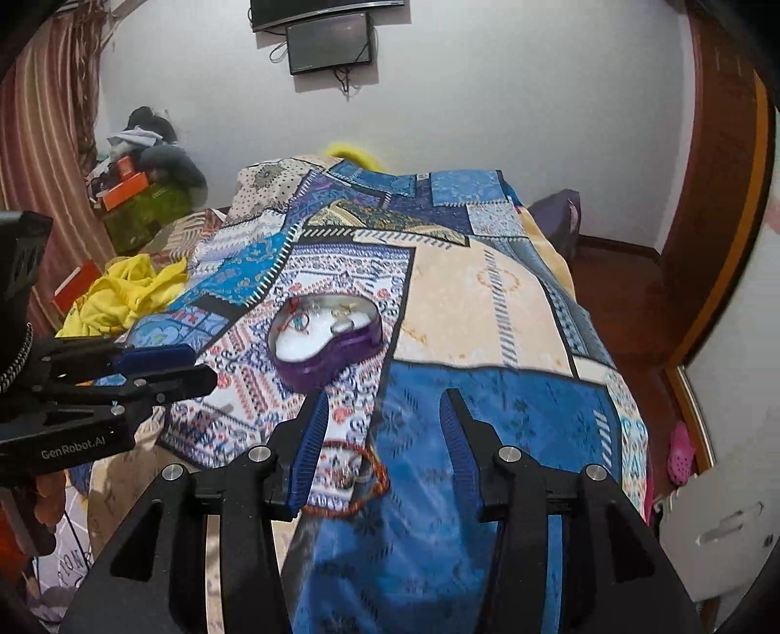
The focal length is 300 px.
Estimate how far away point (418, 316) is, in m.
0.300
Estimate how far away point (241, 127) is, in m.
1.262
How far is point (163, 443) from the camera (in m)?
0.182
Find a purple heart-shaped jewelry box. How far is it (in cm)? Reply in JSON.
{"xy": [332, 359], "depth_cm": 23.3}
